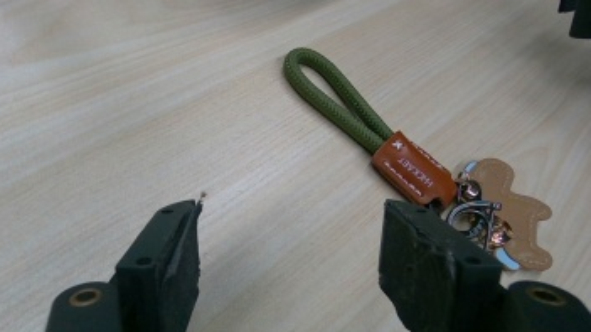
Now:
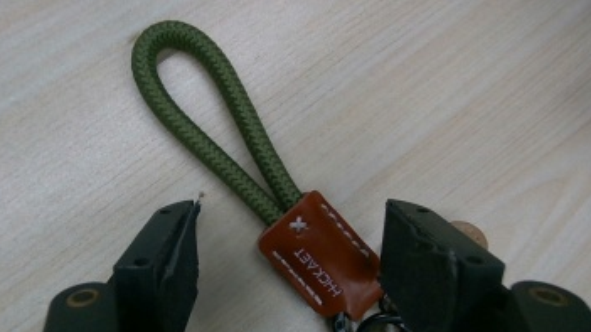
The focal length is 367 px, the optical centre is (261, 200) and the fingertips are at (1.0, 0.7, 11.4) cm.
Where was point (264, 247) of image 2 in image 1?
[378, 159]
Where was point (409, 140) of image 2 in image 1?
[444, 119]
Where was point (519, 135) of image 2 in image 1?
[508, 122]
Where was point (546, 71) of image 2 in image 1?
[513, 90]
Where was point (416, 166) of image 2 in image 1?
[452, 132]
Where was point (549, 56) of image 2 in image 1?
[510, 82]
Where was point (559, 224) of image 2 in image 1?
[554, 173]
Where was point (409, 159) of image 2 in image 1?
[447, 128]
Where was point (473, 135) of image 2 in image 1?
[481, 119]
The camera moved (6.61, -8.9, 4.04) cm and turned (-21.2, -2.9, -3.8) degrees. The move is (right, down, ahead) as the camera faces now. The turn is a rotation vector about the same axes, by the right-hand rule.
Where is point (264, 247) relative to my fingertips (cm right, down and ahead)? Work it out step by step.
Match in image 1: (378, 159)
Lens distortion: small
Without the rotation = (378, 159) rotated by (21.2, 2.9, 3.8) degrees = (422, 16)
Parallax in y = 16 - 247 = -231 px
Pixels from centre = 16 - 200 = -184 px
Depth = (focal length · move down - pixels from centre · move ahead) / parallax = (367 · (-8.9) - (-184) · 4.04) / (-231) = (-3266.3 - (-743.36)) / (-231) = -2522.94 / (-231) = 10.9 cm
Right of the camera = (x - centre x) · depth / focal length = (264 - 261) · 10.9 / 367 = 0.1 cm
Down from the camera = (y - centre y) · depth / focal length = (247 - 200) · 10.9 / 367 = 1.4 cm
Offset = (right, down, depth) - fingertips = (0.1, 1.4, 10.9) - (1.0, 0.7, 11.4) = (-0.9, 0.7, -0.5) cm
Between the fingers? yes
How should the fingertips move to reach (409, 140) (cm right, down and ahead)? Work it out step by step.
Match in image 1: (444, 119)
Lens distortion: small
Without the rotation = (444, 119) rotated by (21.2, 2.9, 3.8) degrees = (513, -33)
Parallax in y = -33 - 140 = -173 px
Pixels from centre = -33 - 200 = -233 px
Depth = (focal length · move down - pixels from centre · move ahead) / parallax = (367 · (-8.9) - (-233) · 4.04) / (-173) = (-3266.3 - (-941.32)) / (-173) = -2324.98 / (-173) = 13.4 cm
Right of the camera = (x - centre x) · depth / focal length = (409 - 261) · 13.4 / 367 = 5.4 cm
Down from the camera = (y - centre y) · depth / focal length = (140 - 200) · 13.4 / 367 = -2.2 cm
Offset = (right, down, depth) - fingertips = (5.4, -2.2, 13.4) - (1.0, 0.7, 11.4) = (4.4, -2.9, 2.0) cm
Between the fingers? no
